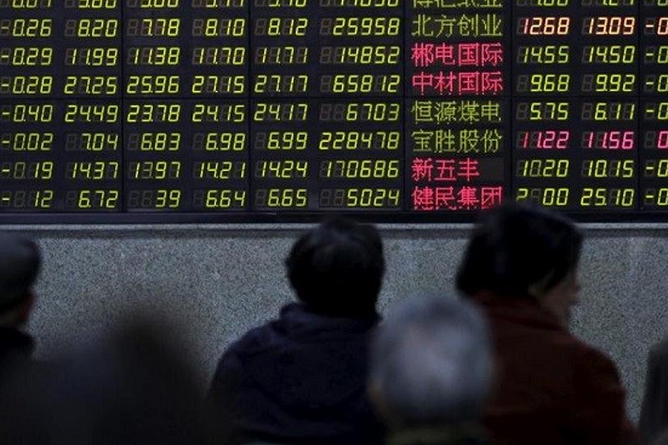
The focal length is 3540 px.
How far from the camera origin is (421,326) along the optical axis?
15.0ft

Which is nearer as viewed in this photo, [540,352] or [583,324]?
[540,352]

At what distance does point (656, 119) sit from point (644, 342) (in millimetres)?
1021

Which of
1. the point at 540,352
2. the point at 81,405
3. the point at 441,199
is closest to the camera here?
the point at 81,405

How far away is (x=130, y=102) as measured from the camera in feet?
52.8

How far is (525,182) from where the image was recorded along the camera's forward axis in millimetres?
16055

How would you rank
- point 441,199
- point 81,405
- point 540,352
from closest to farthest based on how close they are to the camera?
point 81,405
point 540,352
point 441,199

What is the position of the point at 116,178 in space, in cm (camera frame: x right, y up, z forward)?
(-99, 20, 1610)

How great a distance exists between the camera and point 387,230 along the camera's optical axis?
15984mm

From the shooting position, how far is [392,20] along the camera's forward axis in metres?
16.1

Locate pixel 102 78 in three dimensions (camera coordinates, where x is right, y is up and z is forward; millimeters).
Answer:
(-1053, 656, 16113)

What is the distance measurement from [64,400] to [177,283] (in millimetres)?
12142

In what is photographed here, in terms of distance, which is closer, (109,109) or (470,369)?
(470,369)

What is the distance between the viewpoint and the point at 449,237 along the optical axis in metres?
16.0

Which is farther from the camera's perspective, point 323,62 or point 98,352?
point 323,62

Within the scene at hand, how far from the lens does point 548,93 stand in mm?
16096

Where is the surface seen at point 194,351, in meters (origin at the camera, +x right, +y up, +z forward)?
(-0.17, -0.15, 4.24)

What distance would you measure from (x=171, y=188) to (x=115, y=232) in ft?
1.09

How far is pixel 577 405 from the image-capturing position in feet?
24.3

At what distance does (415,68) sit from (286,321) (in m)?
7.41

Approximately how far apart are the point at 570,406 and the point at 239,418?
3.93 ft

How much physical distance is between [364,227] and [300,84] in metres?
6.72

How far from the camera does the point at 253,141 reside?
16095mm
